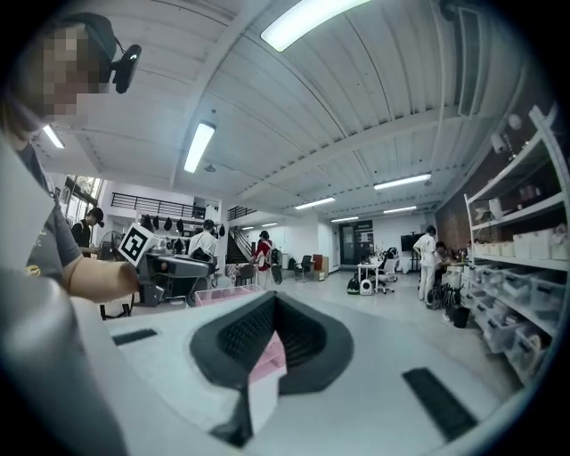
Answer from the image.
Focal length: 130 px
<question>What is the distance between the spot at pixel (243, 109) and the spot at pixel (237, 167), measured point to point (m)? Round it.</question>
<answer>1.4 m</answer>
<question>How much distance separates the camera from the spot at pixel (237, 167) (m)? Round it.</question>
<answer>2.6 m, roughly.</answer>
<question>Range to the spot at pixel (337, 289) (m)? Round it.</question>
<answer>The spot at pixel (337, 289) sits about 3.7 m away.</answer>
